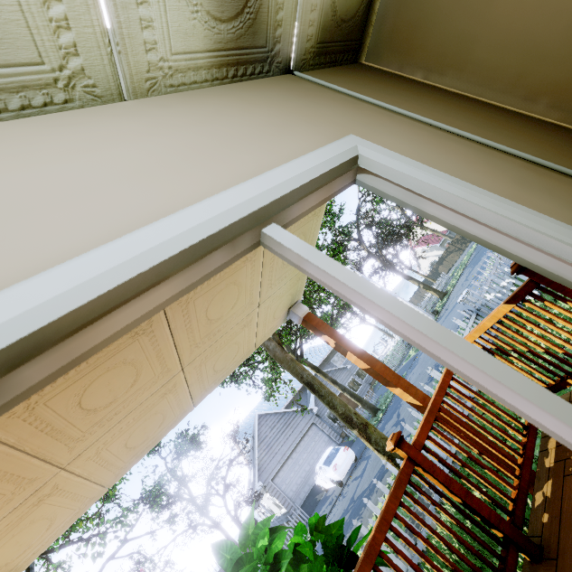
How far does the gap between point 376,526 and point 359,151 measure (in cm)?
229

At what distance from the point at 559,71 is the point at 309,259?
2.08m

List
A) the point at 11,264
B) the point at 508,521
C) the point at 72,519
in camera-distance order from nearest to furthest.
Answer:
the point at 11,264
the point at 508,521
the point at 72,519

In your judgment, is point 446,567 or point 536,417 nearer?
point 536,417

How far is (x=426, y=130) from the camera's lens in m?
1.31

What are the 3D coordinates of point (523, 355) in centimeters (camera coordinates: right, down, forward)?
(215, 63, 260)

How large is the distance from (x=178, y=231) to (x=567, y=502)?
3001mm

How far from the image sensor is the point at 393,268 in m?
28.0

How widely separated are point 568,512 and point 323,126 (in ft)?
9.39

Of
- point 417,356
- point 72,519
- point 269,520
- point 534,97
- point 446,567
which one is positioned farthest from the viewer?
point 417,356

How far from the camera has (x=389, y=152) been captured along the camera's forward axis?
1058 mm

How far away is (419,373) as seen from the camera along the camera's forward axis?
15221mm

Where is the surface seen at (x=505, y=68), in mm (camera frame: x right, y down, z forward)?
(1325, -1313, 1740)

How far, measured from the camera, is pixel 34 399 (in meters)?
1.51

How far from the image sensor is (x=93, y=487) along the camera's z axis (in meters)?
2.49

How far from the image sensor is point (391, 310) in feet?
2.03

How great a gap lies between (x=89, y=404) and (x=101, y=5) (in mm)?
2022

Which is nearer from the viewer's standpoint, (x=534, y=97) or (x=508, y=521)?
(x=534, y=97)

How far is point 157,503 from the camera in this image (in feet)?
61.9

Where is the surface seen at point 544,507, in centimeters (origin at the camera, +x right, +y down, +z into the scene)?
(189, 162, 210)

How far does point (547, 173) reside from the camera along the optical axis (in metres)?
1.14

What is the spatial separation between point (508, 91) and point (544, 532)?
2936 millimetres

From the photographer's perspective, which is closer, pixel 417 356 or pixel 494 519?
pixel 494 519
